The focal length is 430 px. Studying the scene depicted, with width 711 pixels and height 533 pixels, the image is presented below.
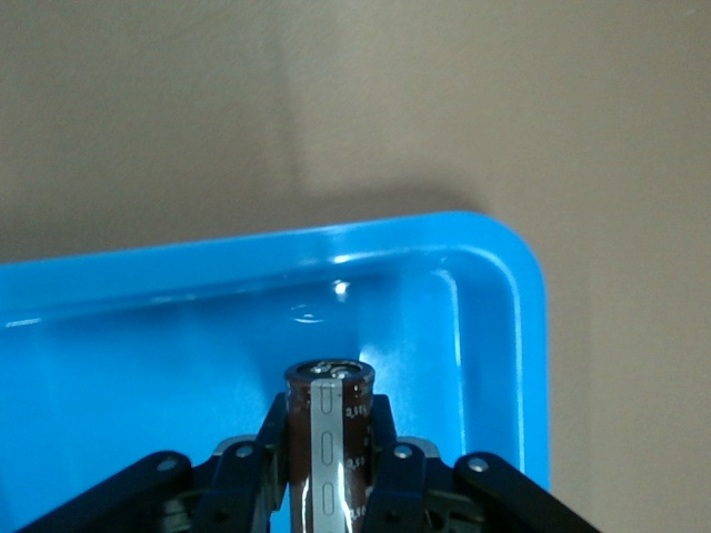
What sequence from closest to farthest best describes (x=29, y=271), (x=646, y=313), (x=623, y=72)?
(x=29, y=271)
(x=623, y=72)
(x=646, y=313)

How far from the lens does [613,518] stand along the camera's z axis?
0.23 m

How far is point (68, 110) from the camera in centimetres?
15.1

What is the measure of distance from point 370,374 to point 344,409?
14 mm

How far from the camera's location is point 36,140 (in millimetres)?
150

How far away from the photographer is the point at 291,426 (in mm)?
132

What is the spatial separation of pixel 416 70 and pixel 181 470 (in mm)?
159

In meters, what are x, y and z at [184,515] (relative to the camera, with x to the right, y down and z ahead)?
(-0.043, 0.061, 0.106)

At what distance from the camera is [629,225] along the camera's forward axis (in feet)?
0.65

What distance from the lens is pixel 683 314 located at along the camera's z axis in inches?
8.37

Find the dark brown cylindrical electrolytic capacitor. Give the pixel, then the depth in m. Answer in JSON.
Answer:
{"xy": [329, 443], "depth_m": 0.126}

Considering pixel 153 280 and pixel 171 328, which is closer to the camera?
pixel 153 280

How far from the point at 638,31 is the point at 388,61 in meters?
0.11

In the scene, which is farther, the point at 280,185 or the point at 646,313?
the point at 646,313

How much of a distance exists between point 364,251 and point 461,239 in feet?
0.11

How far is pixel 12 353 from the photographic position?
6.22 inches

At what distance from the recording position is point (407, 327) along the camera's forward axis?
0.18 meters

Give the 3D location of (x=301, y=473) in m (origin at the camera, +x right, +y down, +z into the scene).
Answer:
(-0.017, 0.061, 0.129)
